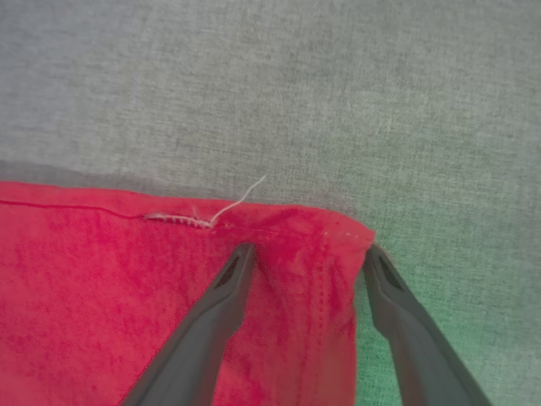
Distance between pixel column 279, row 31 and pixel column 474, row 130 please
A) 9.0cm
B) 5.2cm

A

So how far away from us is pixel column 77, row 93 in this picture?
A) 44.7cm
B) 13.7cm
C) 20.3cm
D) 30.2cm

B

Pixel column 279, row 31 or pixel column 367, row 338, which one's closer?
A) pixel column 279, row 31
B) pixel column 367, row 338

B

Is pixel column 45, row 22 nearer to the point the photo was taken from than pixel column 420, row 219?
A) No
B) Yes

A

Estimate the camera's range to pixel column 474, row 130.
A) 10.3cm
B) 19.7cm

A

